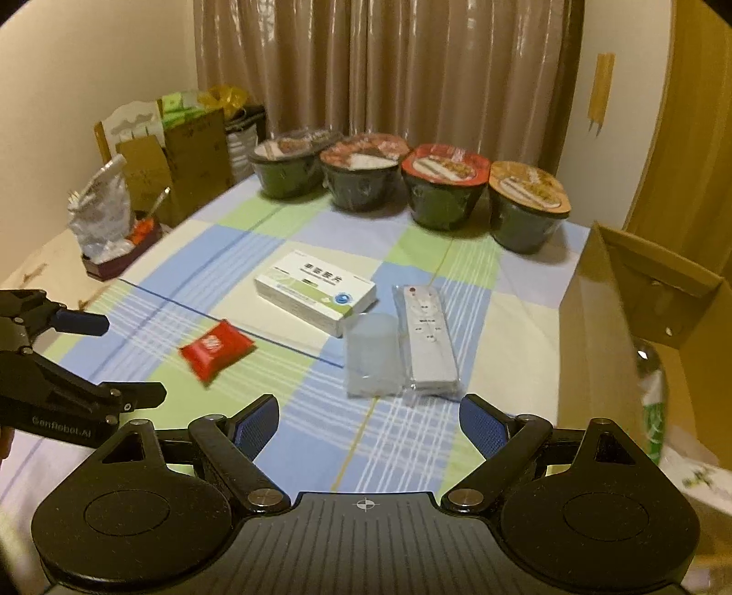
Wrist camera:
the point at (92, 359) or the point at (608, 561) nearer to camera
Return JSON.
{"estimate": "point at (608, 561)"}
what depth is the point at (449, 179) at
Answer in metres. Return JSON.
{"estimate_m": 0.440}
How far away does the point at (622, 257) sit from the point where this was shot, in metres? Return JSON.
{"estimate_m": 0.302}
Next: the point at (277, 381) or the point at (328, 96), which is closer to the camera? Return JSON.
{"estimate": "point at (277, 381)"}
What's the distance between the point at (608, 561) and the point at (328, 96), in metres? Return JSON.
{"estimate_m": 1.581}
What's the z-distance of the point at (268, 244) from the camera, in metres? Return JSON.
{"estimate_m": 0.473}
